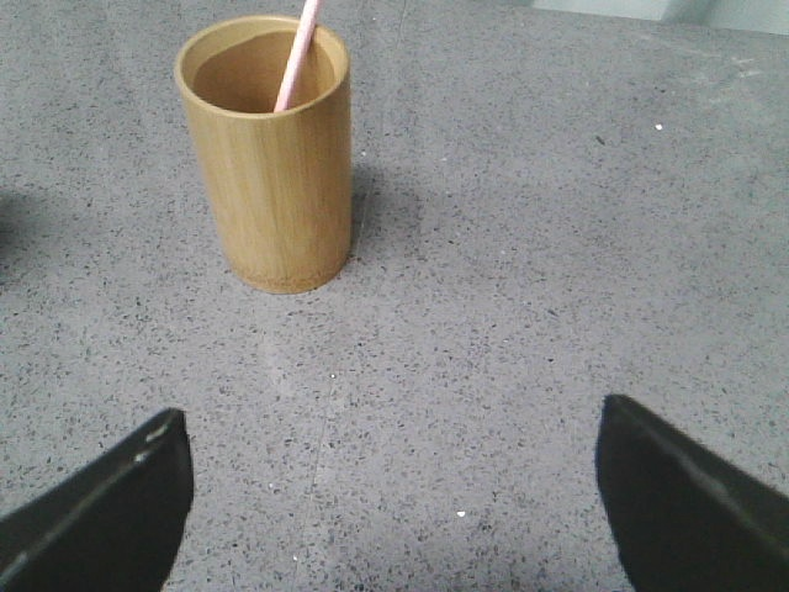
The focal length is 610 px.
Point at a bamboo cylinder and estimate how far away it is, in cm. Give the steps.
Pixel: (275, 167)
Edge pixels: (197, 155), (349, 153)
Size in pixels = sqrt((349 - 197)**2 + (155 - 153)**2) = 152 px
Physical size ~ 7.3 cm
Depth = focal length * physical size / size in pixels = 610 * 7.3 / 152 = 29.3 cm
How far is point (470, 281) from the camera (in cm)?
37.4
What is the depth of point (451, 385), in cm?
33.0
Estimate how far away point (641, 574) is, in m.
0.100
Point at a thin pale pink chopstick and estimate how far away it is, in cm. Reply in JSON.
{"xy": [305, 30], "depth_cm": 29.8}
